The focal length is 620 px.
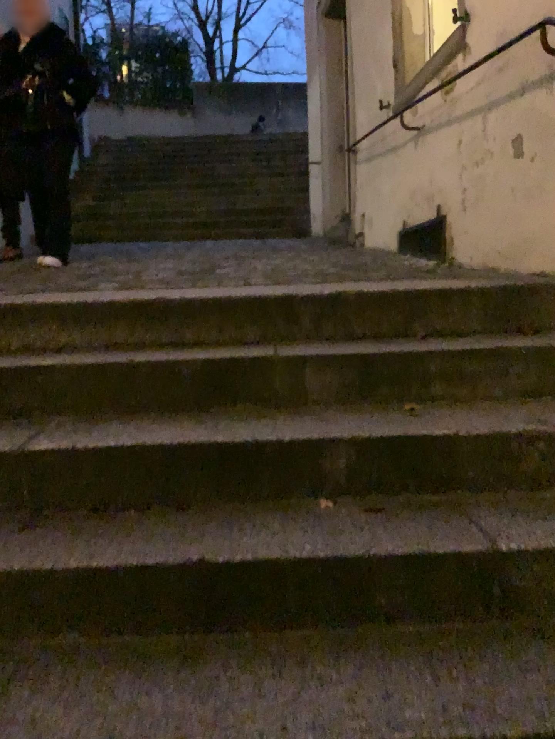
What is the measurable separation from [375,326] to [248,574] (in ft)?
3.50

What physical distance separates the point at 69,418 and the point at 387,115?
3.31 m

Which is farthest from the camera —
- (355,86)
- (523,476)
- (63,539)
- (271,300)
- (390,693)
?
(355,86)

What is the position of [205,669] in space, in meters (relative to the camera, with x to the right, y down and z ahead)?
(-0.13, 0.56, 1.12)

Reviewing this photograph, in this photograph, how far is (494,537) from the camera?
1289 millimetres

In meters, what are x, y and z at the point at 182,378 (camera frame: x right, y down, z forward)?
(-0.27, 0.05, 1.80)

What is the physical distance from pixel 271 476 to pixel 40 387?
2.51 feet

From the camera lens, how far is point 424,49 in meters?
3.85

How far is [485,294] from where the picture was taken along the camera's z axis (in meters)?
2.08

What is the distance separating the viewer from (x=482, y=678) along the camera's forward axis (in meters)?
1.06

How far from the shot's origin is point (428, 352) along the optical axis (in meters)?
1.88

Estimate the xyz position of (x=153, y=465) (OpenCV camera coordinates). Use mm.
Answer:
(-302, 254, 1518)

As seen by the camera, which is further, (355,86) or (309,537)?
(355,86)

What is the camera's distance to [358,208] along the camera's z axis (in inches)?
192

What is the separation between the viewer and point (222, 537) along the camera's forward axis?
1.30 metres

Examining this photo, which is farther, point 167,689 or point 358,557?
point 358,557

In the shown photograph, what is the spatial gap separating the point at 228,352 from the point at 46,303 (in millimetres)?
748

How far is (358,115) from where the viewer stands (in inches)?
185

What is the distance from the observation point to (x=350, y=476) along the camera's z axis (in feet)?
4.98

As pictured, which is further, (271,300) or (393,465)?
(271,300)

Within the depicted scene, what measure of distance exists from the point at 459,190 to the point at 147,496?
2.24 metres

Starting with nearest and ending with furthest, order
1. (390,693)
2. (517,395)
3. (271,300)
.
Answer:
1. (390,693)
2. (517,395)
3. (271,300)

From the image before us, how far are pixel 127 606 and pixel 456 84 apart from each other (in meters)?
2.80
